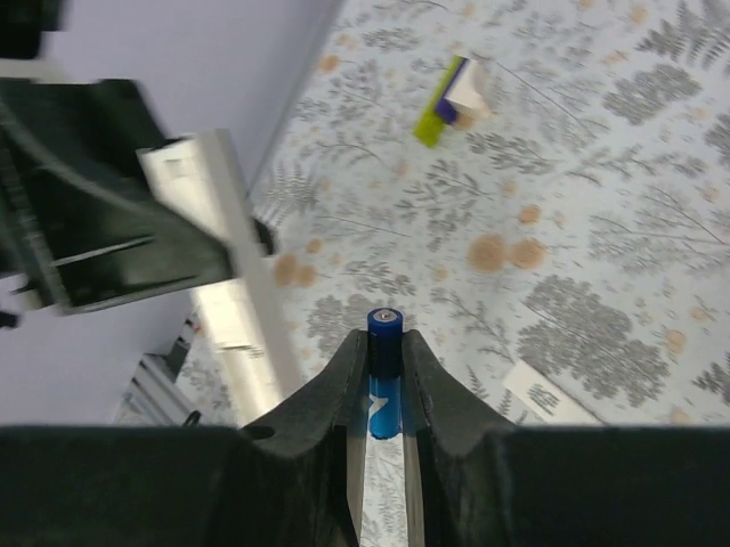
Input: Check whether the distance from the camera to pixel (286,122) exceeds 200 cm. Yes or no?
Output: No.
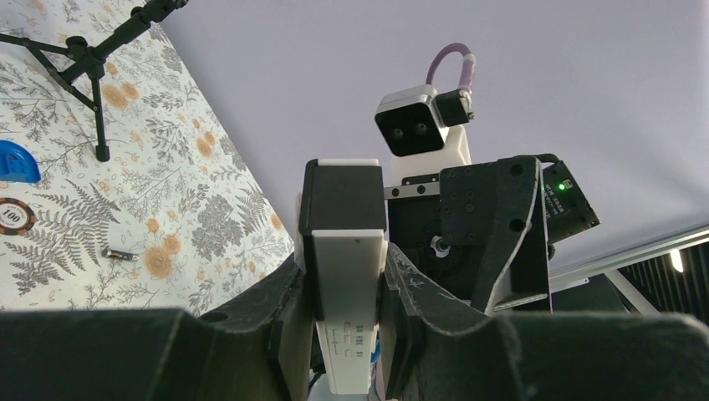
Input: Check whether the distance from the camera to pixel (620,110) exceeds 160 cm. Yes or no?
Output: No.
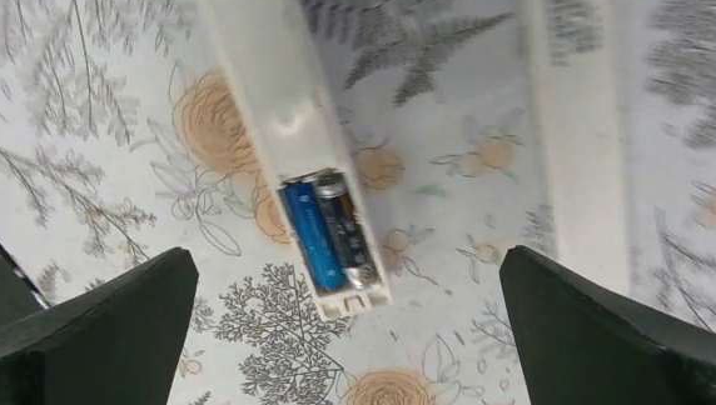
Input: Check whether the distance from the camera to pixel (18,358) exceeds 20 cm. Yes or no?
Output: No.
